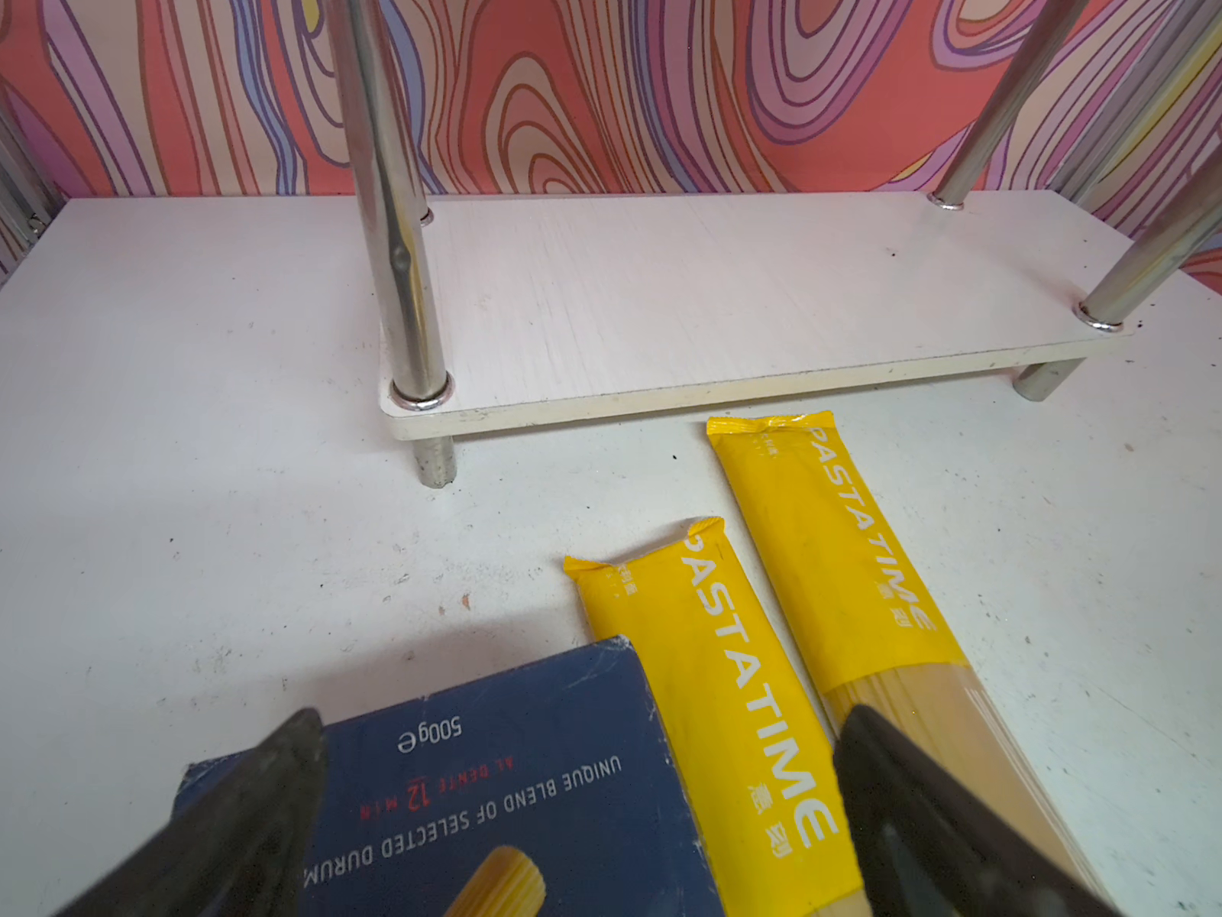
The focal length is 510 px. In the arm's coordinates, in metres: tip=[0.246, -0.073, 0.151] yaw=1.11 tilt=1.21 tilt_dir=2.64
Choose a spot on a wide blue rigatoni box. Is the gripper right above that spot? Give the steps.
Wide blue rigatoni box: at (505, 794)
Going straight down, the gripper lands at: (548, 819)
Offset right in the image ≈ -0.013 m
Offset up in the image ≈ 0.005 m
Image right, in the arm's axes = (cos(yaw), sin(yaw)) = (cos(1.11), sin(1.11)) = (0.445, 0.896)
Image up, in the arm's axes = (-sin(yaw), cos(yaw)) = (-0.896, 0.445)
Move = offset right × image right + offset up × image up = -0.013 × (0.445, 0.896) + 0.005 × (-0.896, 0.445) = (-0.010, -0.009) m
Target = tip + move = (0.246, -0.073) + (-0.010, -0.009) = (0.236, -0.082) m
Distance to move = √((-0.010)² + (-0.009)²) = 0.013 m
Lined up (within 0.02 m)? 0.013 < 0.02, so yes
